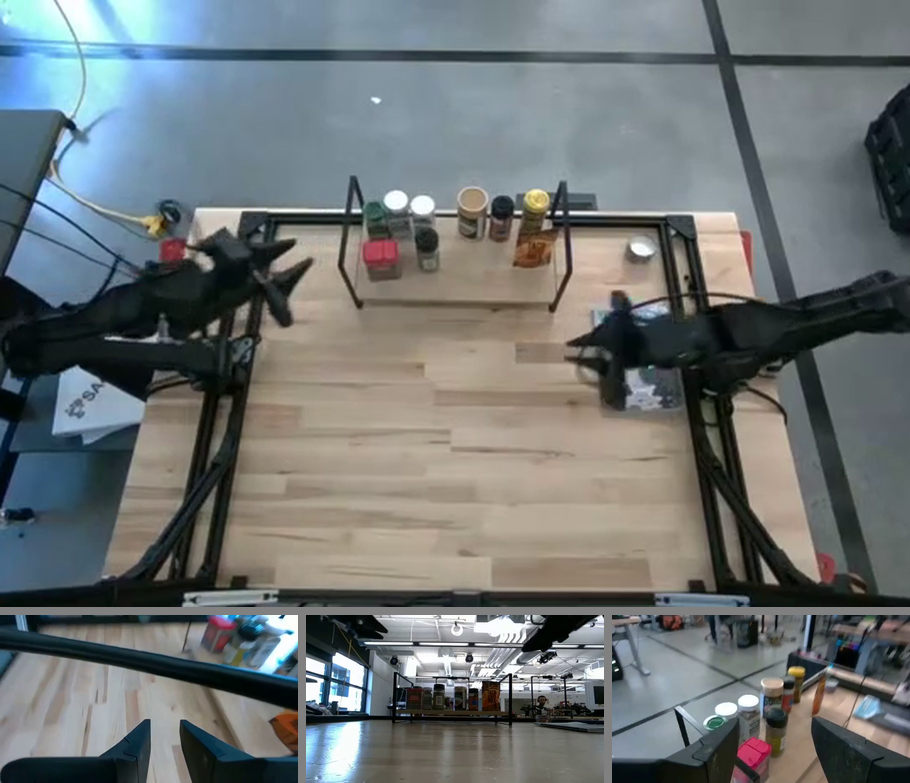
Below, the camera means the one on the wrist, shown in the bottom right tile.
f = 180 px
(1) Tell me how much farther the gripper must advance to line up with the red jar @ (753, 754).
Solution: Still 154 mm.
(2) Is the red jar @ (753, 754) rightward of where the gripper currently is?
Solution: no
